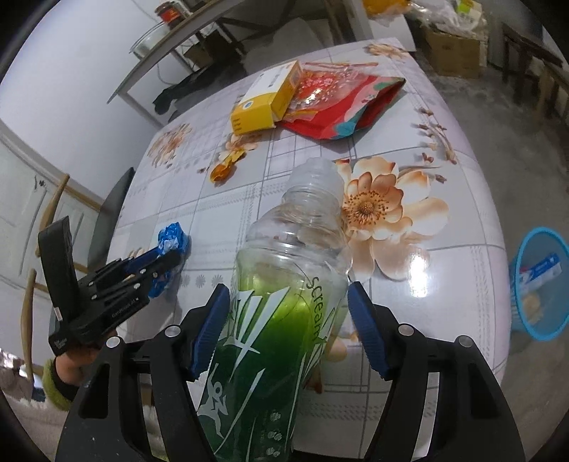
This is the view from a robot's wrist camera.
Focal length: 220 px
Prompt: Report the depth value at the uncapped plastic bottle seen at (284, 283). (Unit: centimetres) Number only.
Response: 9.9

Prompt: Report the depth value at point (243, 259). (Unit: centimetres) Number only.
Response: 10.8

Prompt: Report the depth value at point (367, 87). (Unit: centimetres) Number only.
Response: 20.7

Prompt: Report the depth value at point (458, 199). (Unit: centimetres) Number only.
Response: 13.8

Prompt: Report the depth value at point (389, 375). (Unit: centimetres) Number only.
Response: 6.1

Prompt: Report the depth value at point (338, 200). (Unit: centimetres) Number only.
Response: 13.4

